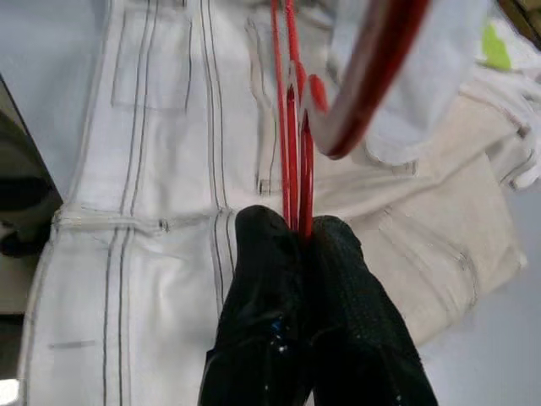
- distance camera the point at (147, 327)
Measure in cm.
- 15.4 cm
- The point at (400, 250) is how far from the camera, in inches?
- 9.4 in
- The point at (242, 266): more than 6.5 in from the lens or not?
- no
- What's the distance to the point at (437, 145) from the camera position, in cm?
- 30.8 cm
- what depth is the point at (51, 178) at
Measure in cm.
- 20.6 cm
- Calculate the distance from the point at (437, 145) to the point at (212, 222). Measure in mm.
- 221 mm
